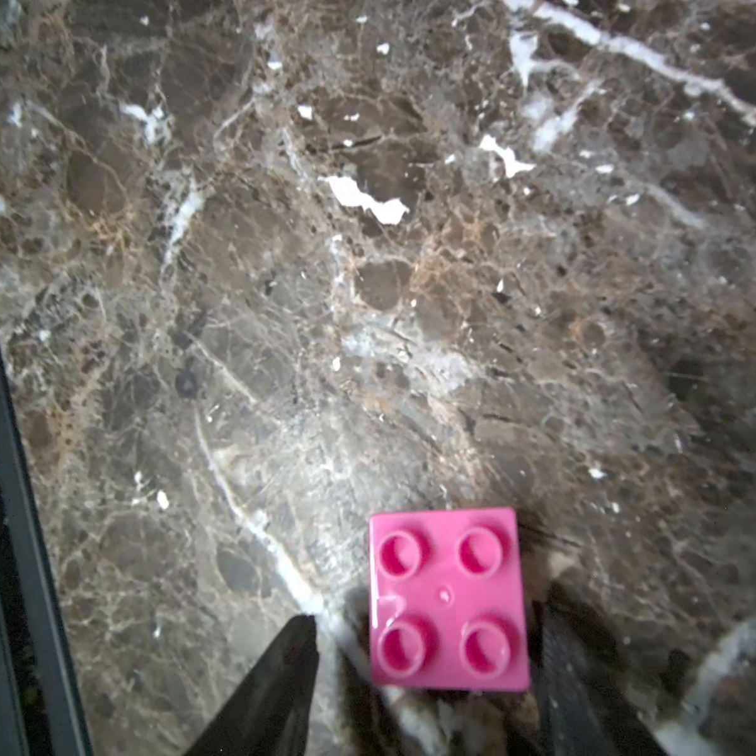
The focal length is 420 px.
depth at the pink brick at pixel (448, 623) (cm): 8.3
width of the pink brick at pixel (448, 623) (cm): 3.1
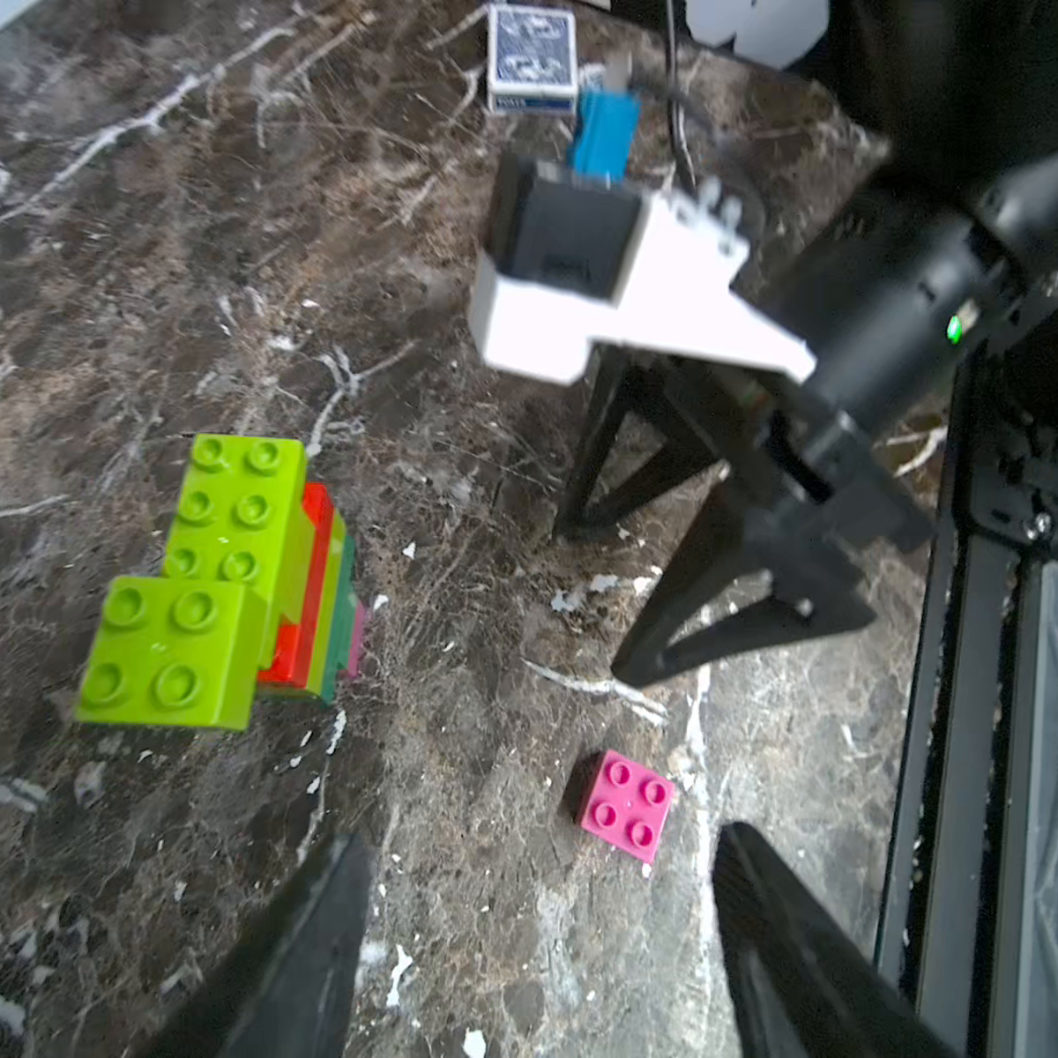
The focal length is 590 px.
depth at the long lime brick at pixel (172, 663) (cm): 13.5
